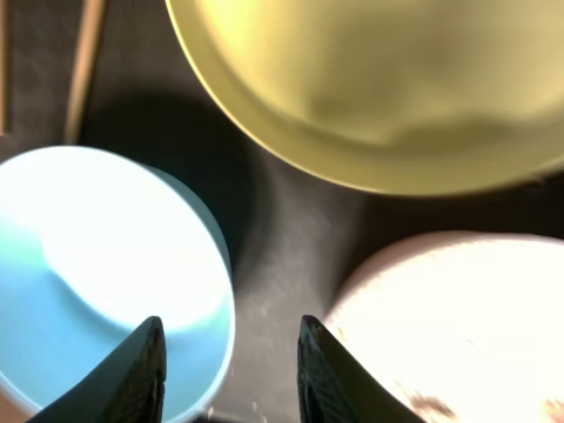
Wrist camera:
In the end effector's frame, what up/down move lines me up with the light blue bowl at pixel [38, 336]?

down 6.0 centimeters

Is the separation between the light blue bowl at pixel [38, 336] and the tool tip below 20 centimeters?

yep

